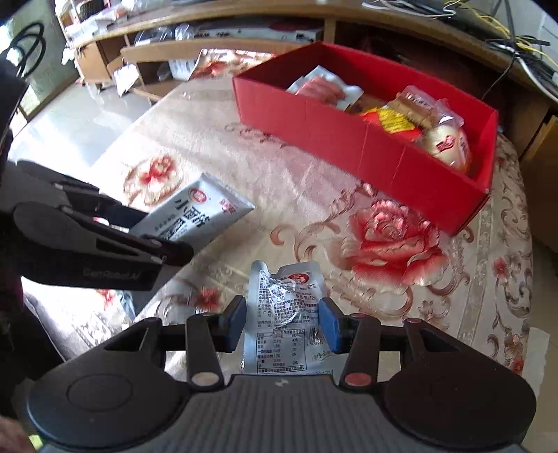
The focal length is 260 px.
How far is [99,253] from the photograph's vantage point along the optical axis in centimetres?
9.7

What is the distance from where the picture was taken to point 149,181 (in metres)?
0.268

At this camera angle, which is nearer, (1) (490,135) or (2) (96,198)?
(2) (96,198)

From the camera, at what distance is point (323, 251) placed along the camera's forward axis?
0.216m

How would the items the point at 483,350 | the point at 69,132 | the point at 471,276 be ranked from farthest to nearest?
the point at 69,132, the point at 471,276, the point at 483,350

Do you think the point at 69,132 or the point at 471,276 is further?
the point at 69,132

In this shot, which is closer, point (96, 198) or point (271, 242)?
point (96, 198)

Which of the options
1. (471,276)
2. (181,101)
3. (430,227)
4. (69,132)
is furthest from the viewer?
(69,132)

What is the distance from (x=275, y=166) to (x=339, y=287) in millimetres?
142

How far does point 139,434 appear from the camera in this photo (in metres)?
0.034

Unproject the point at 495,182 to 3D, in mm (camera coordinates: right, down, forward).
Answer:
(269, -76, 238)

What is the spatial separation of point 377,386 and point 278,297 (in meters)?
0.095

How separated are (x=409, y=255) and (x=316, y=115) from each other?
0.152 meters

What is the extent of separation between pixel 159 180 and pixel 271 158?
13.0 centimetres

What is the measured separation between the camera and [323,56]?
1.069 ft

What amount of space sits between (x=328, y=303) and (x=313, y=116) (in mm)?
179

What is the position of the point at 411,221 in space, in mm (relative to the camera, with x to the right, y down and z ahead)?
(122, -20, 222)

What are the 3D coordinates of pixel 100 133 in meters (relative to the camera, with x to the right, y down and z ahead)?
(-0.781, -0.474, 0.853)

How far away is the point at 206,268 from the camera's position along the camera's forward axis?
0.215 metres

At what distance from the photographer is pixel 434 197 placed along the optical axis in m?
0.196

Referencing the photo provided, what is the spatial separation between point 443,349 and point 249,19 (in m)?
0.653

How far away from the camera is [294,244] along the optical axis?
22.0 cm

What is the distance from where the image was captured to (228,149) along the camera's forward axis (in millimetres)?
283
